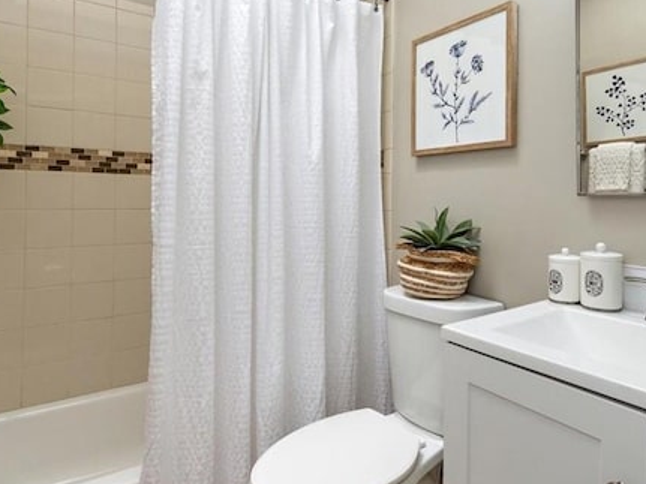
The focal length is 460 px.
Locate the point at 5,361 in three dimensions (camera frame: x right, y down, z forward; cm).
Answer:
(-124, 47, 195)

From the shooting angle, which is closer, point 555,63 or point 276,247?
point 555,63

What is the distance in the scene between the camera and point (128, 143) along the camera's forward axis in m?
2.13

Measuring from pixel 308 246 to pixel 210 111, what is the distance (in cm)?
54

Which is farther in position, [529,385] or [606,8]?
[606,8]

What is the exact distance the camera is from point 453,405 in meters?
0.97

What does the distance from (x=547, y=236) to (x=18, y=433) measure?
207 centimetres

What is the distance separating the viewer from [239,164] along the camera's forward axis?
4.74 feet

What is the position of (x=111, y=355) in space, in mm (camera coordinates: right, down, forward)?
(-930, 501, 2157)

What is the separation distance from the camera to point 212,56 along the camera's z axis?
1390 mm

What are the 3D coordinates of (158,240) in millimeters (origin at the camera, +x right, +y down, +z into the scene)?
(-466, -8, 1355)

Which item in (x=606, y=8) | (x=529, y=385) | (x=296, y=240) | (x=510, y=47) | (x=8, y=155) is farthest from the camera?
(x=8, y=155)

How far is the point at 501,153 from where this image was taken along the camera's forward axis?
1.38 metres

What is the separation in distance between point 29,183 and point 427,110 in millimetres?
1610

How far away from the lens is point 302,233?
5.20 feet

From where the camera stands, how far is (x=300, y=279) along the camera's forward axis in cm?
159

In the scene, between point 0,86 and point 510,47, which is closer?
point 510,47

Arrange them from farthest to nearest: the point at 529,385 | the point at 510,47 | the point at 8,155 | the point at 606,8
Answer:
the point at 8,155
the point at 510,47
the point at 606,8
the point at 529,385

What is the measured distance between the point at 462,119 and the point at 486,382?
94cm

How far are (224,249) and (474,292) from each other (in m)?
0.82

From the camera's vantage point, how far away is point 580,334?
3.46 feet

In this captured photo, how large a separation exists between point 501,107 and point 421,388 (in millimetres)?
900

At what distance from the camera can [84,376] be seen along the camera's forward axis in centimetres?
210
